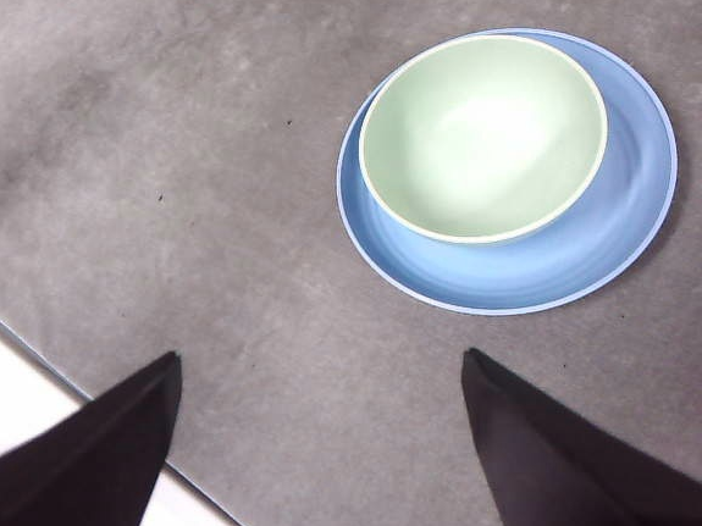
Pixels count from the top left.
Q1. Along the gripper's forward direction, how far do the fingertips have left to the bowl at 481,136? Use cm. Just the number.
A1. 27.8

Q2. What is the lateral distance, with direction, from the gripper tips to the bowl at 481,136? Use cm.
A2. right 11.1

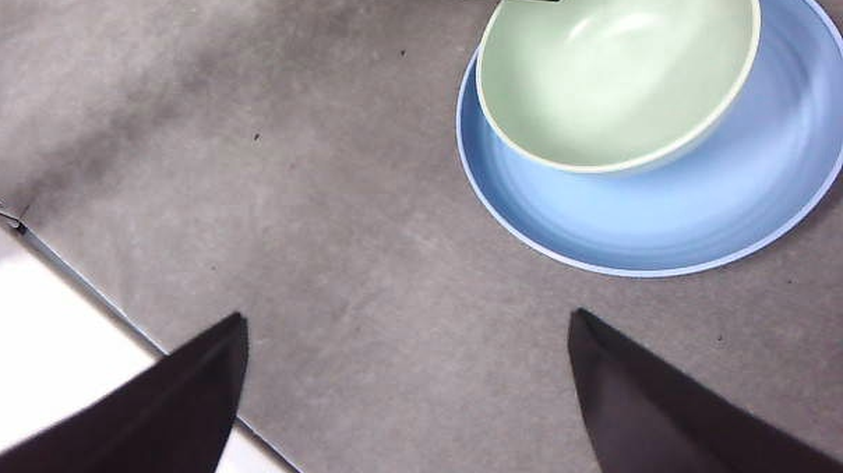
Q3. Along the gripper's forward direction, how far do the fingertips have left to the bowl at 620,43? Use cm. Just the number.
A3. 26.5

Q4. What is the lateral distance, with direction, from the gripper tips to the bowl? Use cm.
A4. right 12.3

